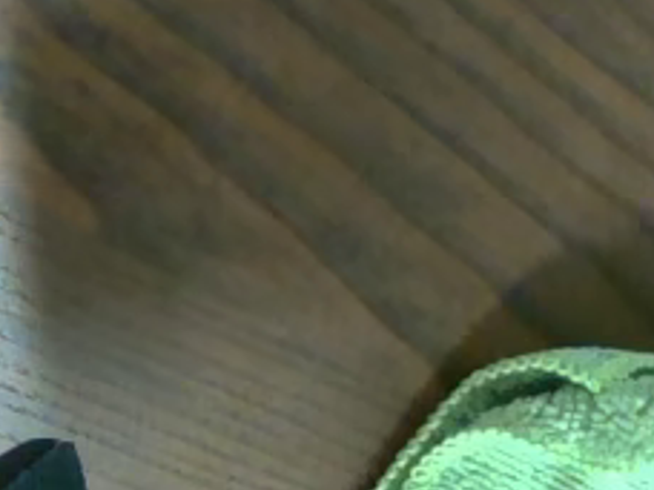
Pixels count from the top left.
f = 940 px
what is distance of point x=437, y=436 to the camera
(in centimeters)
17.3 cm
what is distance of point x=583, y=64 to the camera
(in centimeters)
16.7 cm
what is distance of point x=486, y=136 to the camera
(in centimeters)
16.6 cm
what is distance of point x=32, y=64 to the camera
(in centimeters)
14.2 cm
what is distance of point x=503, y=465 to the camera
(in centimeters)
16.9 cm
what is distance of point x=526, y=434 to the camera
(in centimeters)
16.2 cm
